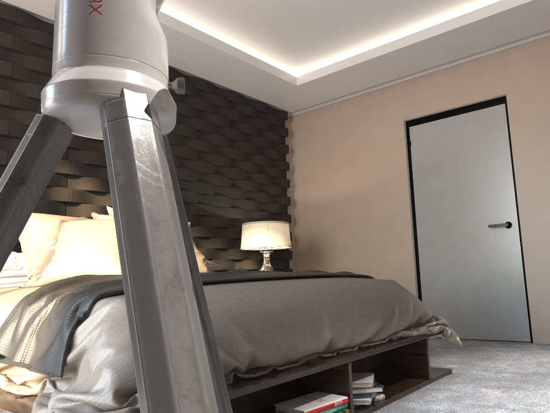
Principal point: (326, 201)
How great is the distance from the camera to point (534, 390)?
2.33m

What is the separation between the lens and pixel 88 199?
137 inches

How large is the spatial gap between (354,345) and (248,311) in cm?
64

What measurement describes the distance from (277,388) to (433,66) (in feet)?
11.1

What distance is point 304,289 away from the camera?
6.69 feet

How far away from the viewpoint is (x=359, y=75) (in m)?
4.57

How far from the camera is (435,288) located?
4381 mm

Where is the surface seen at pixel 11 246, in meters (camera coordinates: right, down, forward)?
(-0.25, 0.04, 0.37)

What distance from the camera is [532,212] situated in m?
3.88

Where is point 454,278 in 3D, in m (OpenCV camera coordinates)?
(1.15, 0.70, 4.28)

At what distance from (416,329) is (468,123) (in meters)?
2.40

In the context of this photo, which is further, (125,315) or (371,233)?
(371,233)

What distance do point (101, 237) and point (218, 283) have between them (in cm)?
90

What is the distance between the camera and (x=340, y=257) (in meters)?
4.99

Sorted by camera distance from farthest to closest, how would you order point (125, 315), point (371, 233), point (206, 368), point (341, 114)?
1. point (341, 114)
2. point (371, 233)
3. point (125, 315)
4. point (206, 368)

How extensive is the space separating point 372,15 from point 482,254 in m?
2.24

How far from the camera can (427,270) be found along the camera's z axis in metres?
4.45

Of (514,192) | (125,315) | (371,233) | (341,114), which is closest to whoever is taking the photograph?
(125,315)

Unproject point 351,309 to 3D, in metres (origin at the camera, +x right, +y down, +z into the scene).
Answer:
(0.11, 0.49, 2.14)

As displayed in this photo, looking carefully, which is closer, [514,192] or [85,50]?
[85,50]

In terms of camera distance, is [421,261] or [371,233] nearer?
[421,261]

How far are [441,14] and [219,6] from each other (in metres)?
1.78

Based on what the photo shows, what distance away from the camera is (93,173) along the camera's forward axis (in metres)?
3.53
